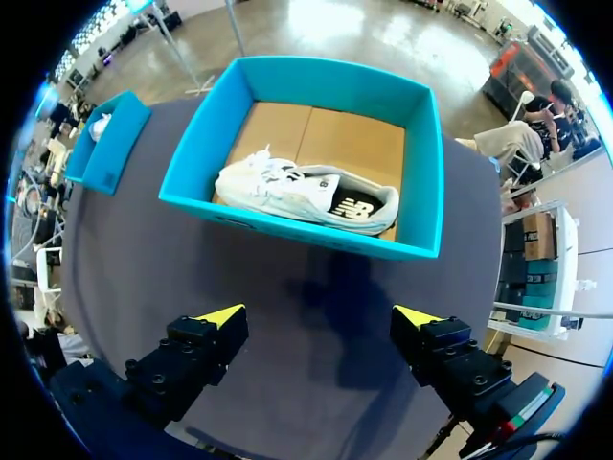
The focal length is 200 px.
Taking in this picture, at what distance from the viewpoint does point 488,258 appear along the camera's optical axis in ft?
1.149

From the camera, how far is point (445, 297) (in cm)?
33.8

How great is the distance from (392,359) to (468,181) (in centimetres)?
43.2

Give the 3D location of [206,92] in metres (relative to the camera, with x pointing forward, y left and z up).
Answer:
(1.296, 1.053, 1.329)

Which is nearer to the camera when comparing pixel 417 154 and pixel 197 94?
pixel 417 154

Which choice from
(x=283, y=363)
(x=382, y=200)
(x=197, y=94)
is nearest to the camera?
(x=382, y=200)

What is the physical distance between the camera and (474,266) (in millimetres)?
347

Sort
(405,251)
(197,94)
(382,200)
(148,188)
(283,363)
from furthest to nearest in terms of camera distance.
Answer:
(197,94), (148,188), (283,363), (382,200), (405,251)

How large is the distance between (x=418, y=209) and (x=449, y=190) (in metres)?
0.177

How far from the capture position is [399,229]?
33.7 cm

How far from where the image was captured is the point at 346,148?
368 millimetres

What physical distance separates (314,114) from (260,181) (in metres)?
0.225

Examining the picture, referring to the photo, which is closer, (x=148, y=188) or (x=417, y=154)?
(x=417, y=154)

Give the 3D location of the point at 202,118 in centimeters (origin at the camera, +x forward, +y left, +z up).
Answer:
(24.4, 18.9, 18.9)

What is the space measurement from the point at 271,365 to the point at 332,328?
14.0 cm

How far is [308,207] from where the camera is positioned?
240mm

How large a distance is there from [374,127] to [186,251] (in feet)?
1.524

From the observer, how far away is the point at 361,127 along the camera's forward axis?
375 millimetres

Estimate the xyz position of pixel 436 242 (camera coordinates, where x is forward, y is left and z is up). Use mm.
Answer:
(212, -138, -9)

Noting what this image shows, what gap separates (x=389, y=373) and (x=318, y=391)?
0.471ft

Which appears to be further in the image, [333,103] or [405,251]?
[333,103]

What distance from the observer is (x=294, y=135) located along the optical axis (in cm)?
36.9

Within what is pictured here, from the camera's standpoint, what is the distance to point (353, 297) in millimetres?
336
